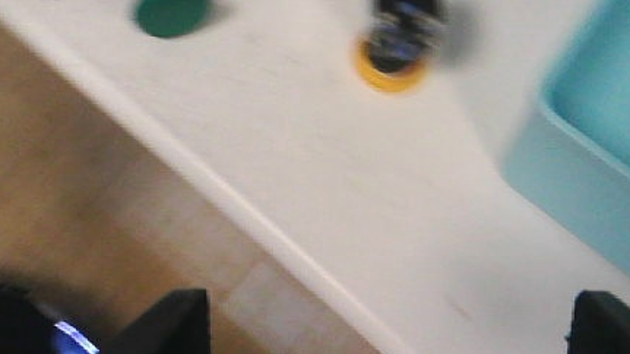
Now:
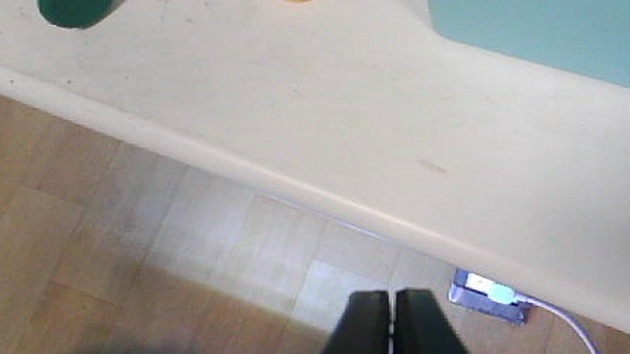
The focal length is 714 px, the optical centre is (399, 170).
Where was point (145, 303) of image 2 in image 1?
[81, 242]
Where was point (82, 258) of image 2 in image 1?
[35, 175]
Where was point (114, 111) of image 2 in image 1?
[165, 134]
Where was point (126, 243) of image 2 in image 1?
[84, 176]
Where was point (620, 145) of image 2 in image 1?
out of view
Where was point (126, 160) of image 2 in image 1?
hidden
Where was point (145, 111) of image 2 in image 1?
[196, 146]
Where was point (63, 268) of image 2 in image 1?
[12, 178]
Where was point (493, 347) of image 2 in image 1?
out of view
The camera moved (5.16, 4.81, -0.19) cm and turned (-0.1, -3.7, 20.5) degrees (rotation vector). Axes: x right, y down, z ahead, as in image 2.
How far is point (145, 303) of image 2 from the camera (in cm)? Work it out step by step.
Match in image 1: (81, 242)
Lens distortion: small
Without the rotation = (81, 242) rotated by (0.1, 3.7, -20.5) degrees = (177, 335)
Shift in x = 177 - 145 = 32 px
Pixels from centre = 177 - 399 = -222 px
Depth = (focal length * move right - pixels from centre * move ahead) / shift = (714 * 5.16 - (-222) * (-0.19)) / 32 = (3684.24 - 42.18) / 32 = 3642.06 / 32 = 113.8 cm
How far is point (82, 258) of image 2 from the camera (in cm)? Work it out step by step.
Match in image 1: (35, 175)
Lens distortion: small
Without the rotation = (35, 175) rotated by (0.1, 3.7, -20.5) degrees = (114, 289)
Shift in x = 114 - 82 = 32 px
Pixels from centre = 114 - 399 = -285 px
Depth = (focal length * move right - pixels from centre * move ahead) / shift = (714 * 5.16 - (-285) * (-0.19)) / 32 = (3684.24 - 54.15) / 32 = 3630.09 / 32 = 113.4 cm
